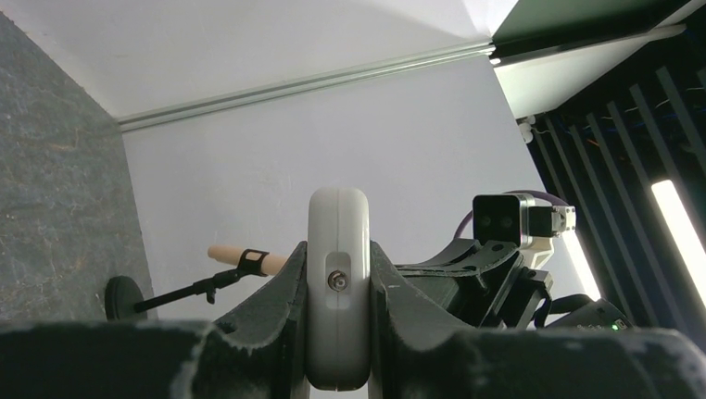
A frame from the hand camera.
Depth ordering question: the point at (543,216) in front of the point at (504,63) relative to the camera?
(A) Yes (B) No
A

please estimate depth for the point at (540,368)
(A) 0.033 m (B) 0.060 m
A

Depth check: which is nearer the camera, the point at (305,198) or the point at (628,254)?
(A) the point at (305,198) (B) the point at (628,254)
A

